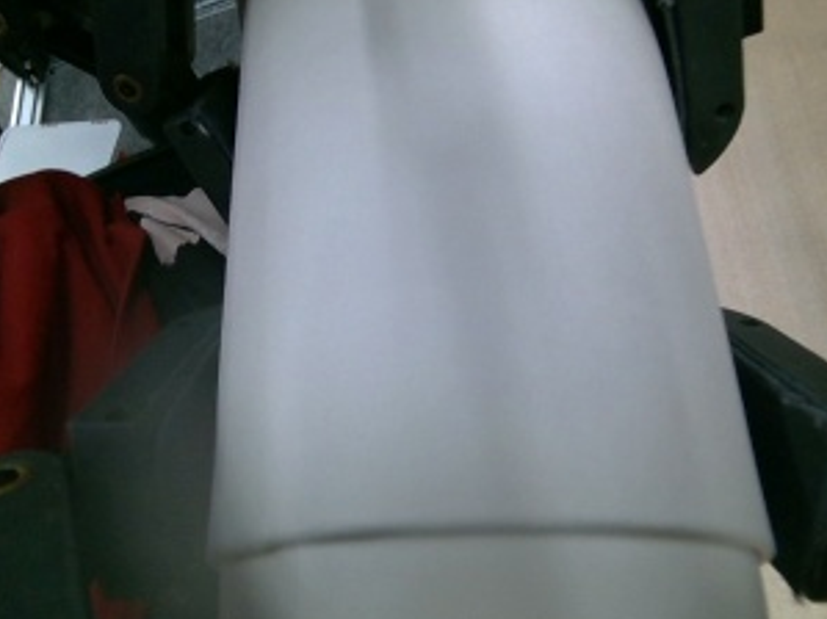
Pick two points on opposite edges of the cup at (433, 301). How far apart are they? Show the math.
Actual size ≈ 5.8 cm
Edges: (225, 301), (717, 301)
Size in pixels = 717 - 225 = 492 px
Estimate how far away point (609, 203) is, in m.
0.064
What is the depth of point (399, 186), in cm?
6.3
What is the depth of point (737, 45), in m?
0.088
